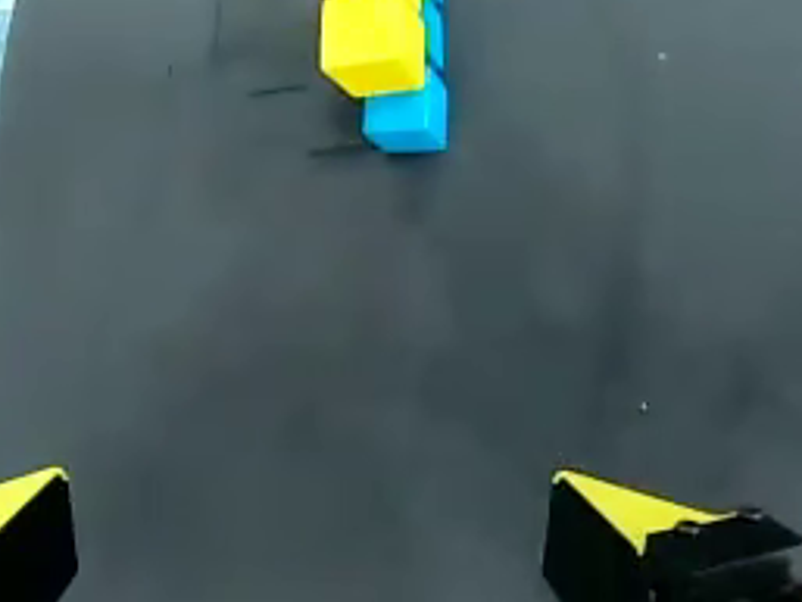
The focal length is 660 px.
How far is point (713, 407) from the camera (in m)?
0.226
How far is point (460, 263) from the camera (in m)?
0.287
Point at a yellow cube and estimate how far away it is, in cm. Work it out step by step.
Location: (376, 42)
Edge pixels: (322, 42), (422, 42)
Apparent span = 422 - 322 = 100 px
True span ≈ 3.6 cm
Distance = focal length · true span / apparent span = 660 · 3.6 / 100 = 23.8 cm
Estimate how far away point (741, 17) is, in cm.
23.8
